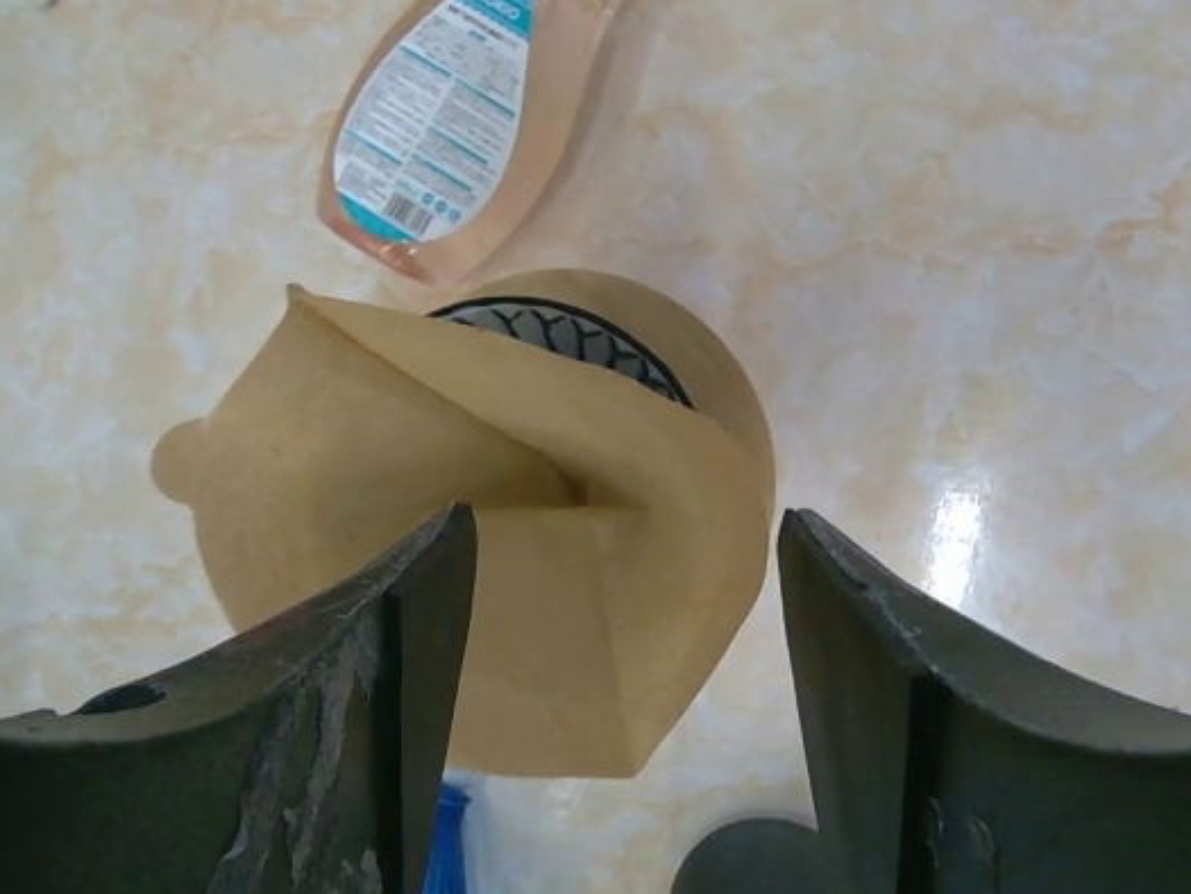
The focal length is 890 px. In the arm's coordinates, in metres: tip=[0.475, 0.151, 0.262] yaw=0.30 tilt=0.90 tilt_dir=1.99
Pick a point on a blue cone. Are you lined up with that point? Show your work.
Blue cone: at (445, 890)
Going straight down, the gripper lands at: (643, 512)
Error right in the picture ≈ -0.110 m
Error up in the picture ≈ -0.184 m
Picture right, in the arm's axes = (cos(yaw), sin(yaw)) = (cos(0.30), sin(0.30)) = (0.955, 0.296)
Picture up, in the arm's axes = (-sin(yaw), cos(yaw)) = (-0.296, 0.955)
Move = error right · picture right + error up · picture up = -0.110 · (0.955, 0.296) + (-0.184) · (-0.296, 0.955) = (-0.051, -0.208) m
Goal = tip + move = (0.475, 0.151) + (-0.051, -0.208) = (0.424, -0.057) m
Distance to move = √((-0.051)² + (-0.208)²) = 0.214 m
Lined up (within 0.02 m)? 0.214 ≥ 0.02, so no
